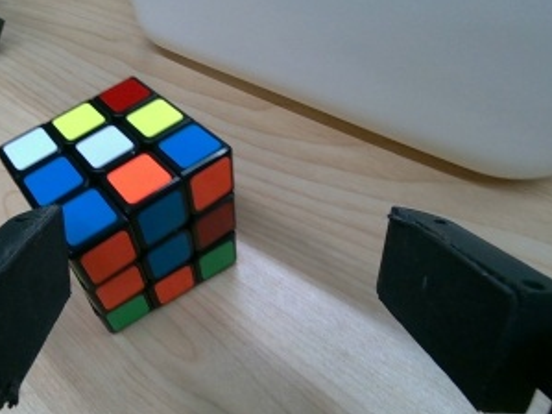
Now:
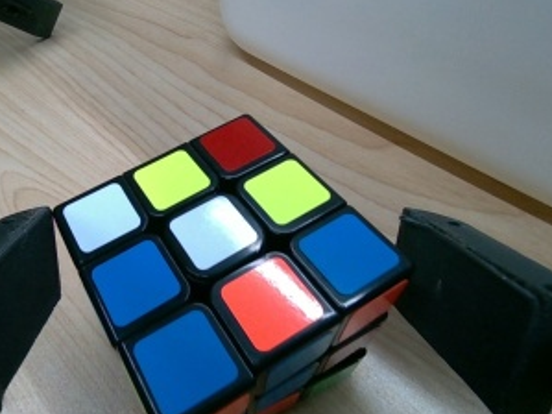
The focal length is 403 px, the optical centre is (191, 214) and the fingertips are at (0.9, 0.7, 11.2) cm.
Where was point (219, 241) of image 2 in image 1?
[109, 150]
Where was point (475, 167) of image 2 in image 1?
[342, 118]
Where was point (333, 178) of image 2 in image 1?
[228, 133]
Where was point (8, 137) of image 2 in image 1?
out of view
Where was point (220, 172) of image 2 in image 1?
[112, 113]
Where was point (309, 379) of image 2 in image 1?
[191, 254]
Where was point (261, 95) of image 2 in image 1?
[173, 79]
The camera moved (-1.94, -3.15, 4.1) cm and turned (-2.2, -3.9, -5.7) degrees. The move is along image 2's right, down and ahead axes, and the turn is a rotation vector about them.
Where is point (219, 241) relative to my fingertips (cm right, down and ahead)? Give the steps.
Same point in image 1: (109, 150)
Lens distortion: small
Without the rotation = (109, 150) rotated by (2.2, 3.9, 5.7) degrees = (144, 128)
Shift in y = 128 − 241 = -113 px
Pixels from centre = 128 − 214 = -86 px
Depth = (focal length × move down − pixels from centre × move ahead) / shift = (403 × (-3.15) − (-86) × 4.1) / (-113) = (-1269.45 − (-352.6)) / (-113) = -916.85 / (-113) = 8.1 cm
Right of the camera = (x − centre x) × depth / focal length = (219 − 191) × 8.1 / 403 = 0.6 cm
Down from the camera = (y − centre y) × depth / focal length = (241 − 214) × 8.1 / 403 = 0.5 cm
From the fingertips = (right, down, depth) − fingertips = (0.6, 0.5, 8.1) − (0.9, 0.7, 11.2) = (-0.3, -0.2, -3.1) cm
Between the fingers? maybe
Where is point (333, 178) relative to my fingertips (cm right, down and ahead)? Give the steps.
Same point in image 1: (228, 133)
Lens distortion: small
Without the rotation = (228, 133) rotated by (2.2, 3.9, 5.7) degrees = (265, 121)
Shift in x = 265 − 333 = -68 px
Pixels from centre = 265 − 191 = 74 px
Depth = (focal length × move right − pixels from centre × move ahead) / shift = (403 × (-1.94) − 74 × 4.1) / (-68) = (-781.82 − 303.4) / (-68) = -1085.22 / (-68) = 16.0 cm
Right of the camera = (x − centre x) × depth / focal length = (333 − 191) × 16.0 / 403 = 5.6 cm
Down from the camera = (y − centre y) × depth / focal length = (178 − 214) × 16.0 / 403 = -1.4 cm
From the fingertips = (right, down, depth) − fingertips = (5.6, -1.4, 16.0) − (0.9, 0.7, 11.2) = (4.7, -2.1, 4.8) cm
Between the fingers? no
